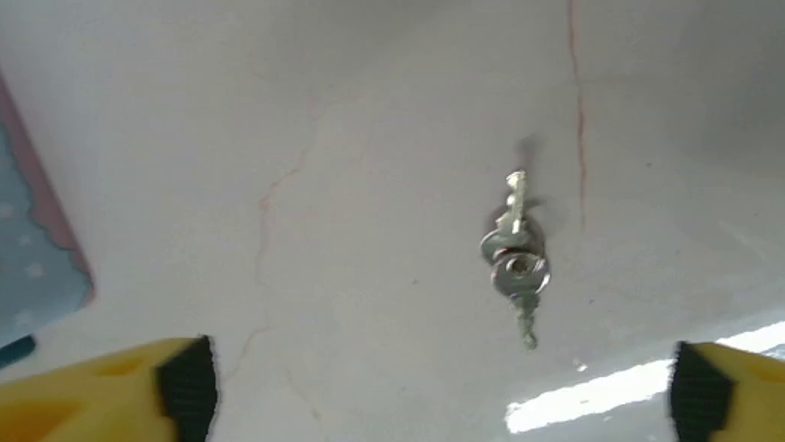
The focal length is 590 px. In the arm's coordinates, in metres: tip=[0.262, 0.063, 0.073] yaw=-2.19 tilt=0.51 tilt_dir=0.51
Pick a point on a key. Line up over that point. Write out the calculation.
Key: at (517, 257)
Spot straight below the gripper: (555, 236)
Gap right in the picture: about -0.009 m
Gap up in the picture: about -0.006 m
Picture right, in the arm's axes = (cos(yaw), sin(yaw)) = (cos(-2.19), sin(-2.19)) = (-0.580, -0.814)
Picture up, in the arm's axes = (-sin(yaw), cos(yaw)) = (0.814, -0.580)
Move = gap right * picture right + gap up * picture up = -0.009 * (-0.580, -0.814) + (-0.006) * (0.814, -0.580) = (0.000, 0.011) m
Goal = tip + move = (0.262, 0.063) + (0.000, 0.011) = (0.262, 0.074) m
Length of the move = sqrt(0.000^2 + 0.011^2) = 0.011 m
Lined up to begin with (within 0.02 m)? 0.011 < 0.02, so yes
